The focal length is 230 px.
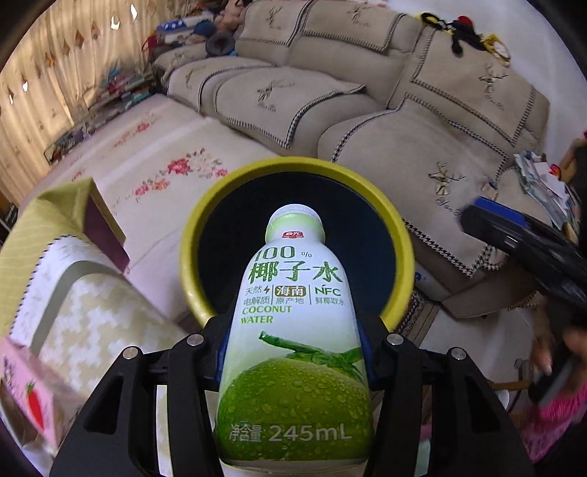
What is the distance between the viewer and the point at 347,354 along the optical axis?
0.224ft

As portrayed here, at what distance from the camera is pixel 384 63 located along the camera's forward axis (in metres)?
0.797

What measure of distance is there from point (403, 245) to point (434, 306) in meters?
0.857

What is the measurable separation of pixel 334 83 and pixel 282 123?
0.403 metres

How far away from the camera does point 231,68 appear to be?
1.042 m

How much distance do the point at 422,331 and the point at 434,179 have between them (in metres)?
0.610

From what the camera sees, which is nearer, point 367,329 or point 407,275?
point 367,329

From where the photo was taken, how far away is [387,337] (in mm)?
73

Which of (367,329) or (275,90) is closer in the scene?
(367,329)

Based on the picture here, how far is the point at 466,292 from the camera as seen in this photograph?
641mm

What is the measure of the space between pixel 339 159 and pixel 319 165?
0.488 metres

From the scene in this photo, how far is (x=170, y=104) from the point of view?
136.4 centimetres

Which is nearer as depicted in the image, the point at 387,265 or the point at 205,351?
the point at 205,351

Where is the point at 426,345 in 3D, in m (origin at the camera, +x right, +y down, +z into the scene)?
(0.564, 0.430, 0.743)

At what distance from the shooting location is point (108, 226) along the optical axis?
347mm

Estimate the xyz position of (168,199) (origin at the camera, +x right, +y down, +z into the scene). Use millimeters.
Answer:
(-523, -185, 847)

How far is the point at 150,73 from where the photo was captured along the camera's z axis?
1.419 metres

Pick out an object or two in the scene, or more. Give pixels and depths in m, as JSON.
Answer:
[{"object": "bin", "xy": [191, 235], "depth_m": 0.204}]
